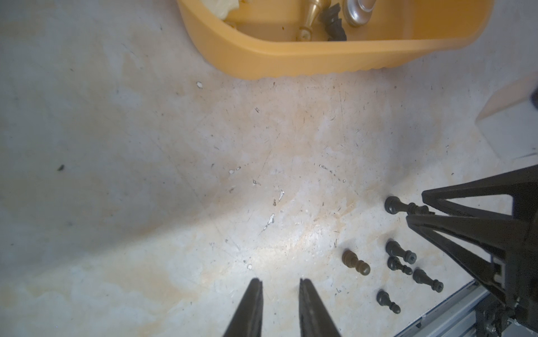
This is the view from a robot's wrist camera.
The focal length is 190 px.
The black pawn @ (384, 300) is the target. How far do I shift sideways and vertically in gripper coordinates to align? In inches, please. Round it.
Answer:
Shift 5 in right and 5 in down.
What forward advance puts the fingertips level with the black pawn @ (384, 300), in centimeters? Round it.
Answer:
Looks like 7 cm.
